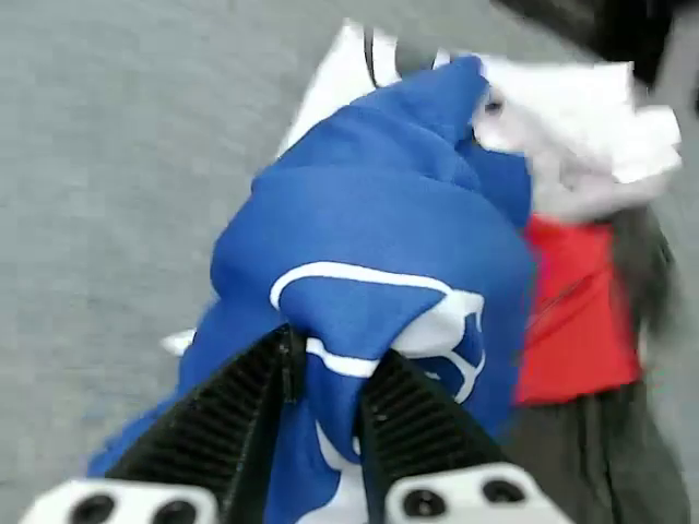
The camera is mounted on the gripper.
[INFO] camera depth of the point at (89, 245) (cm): 28.5
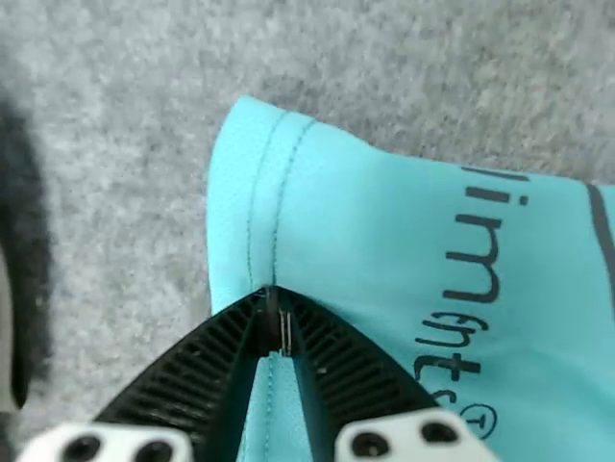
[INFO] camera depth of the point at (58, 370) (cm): 13.1
